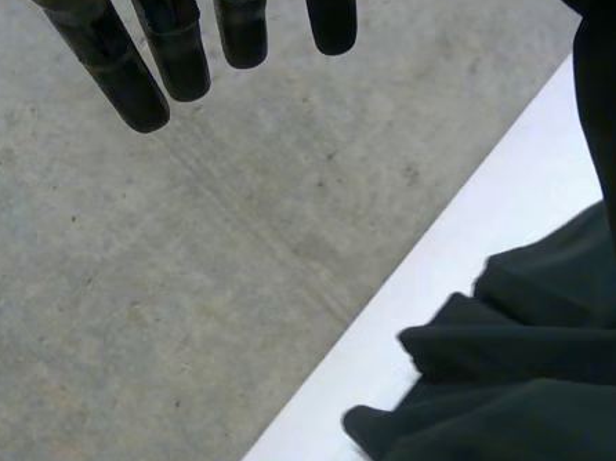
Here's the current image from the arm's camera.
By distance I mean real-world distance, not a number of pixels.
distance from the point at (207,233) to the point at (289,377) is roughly 19.8 cm
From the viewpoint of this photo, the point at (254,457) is 59.7 cm away.
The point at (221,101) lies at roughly 65.8 cm from the camera.
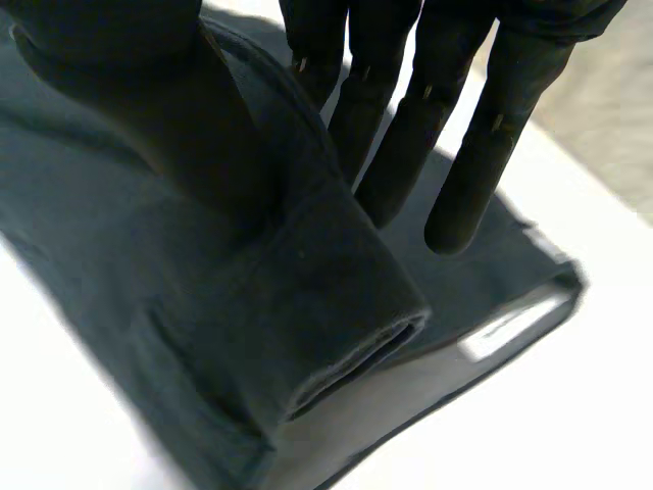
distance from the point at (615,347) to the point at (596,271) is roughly 9.2 cm
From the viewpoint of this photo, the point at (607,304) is 42.9 cm away.
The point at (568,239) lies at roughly 47.5 cm from the camera.
